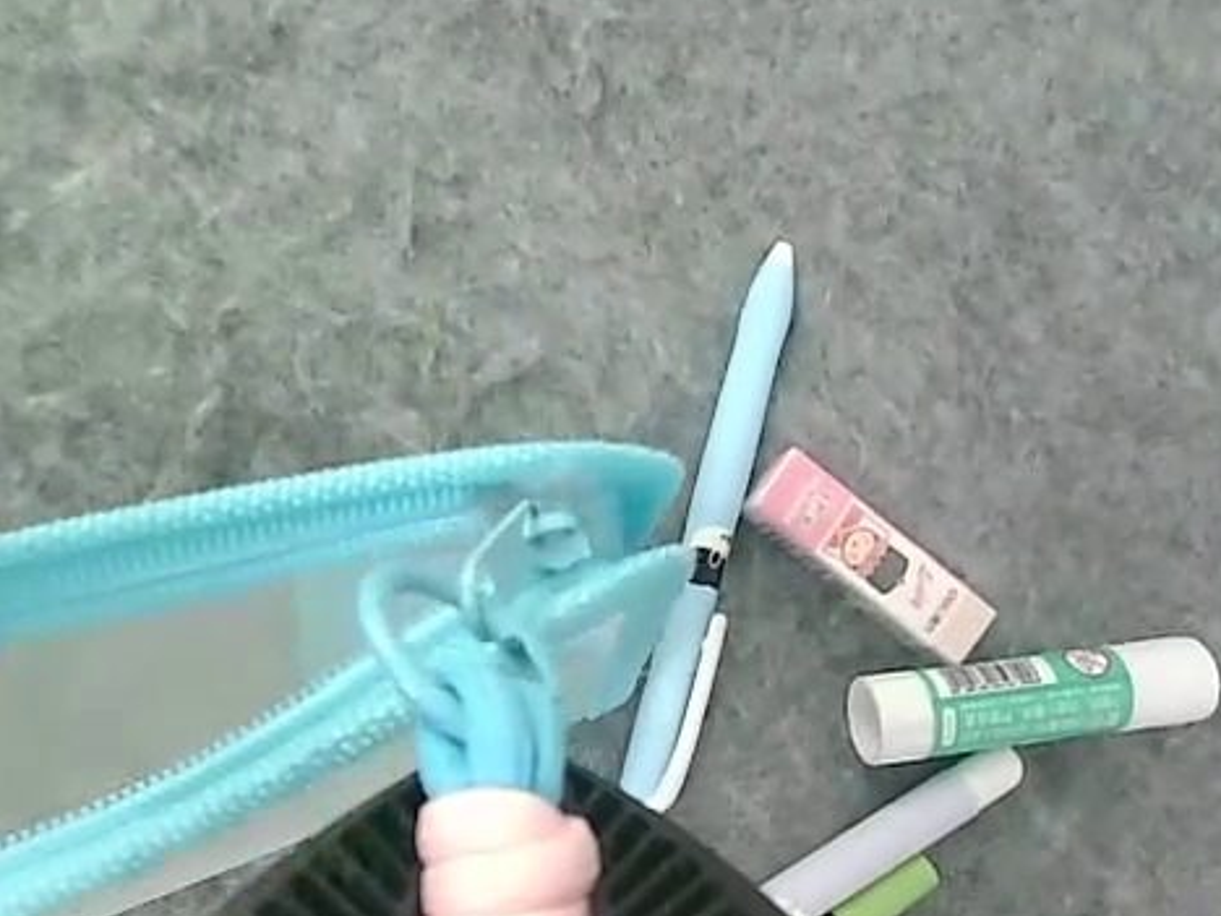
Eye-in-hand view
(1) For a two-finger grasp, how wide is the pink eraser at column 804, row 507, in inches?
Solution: Approximately 0.7 inches.
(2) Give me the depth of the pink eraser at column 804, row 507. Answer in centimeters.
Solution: Roughly 25.4 centimeters.
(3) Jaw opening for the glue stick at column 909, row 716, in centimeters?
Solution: That'd be about 1.9 centimeters.
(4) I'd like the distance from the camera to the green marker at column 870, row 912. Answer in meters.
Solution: It's about 0.256 meters away.
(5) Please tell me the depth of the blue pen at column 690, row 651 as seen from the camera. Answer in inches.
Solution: I'd estimate 10.1 inches.
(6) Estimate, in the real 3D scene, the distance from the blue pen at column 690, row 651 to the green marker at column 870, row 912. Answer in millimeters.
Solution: It's about 69 millimeters.
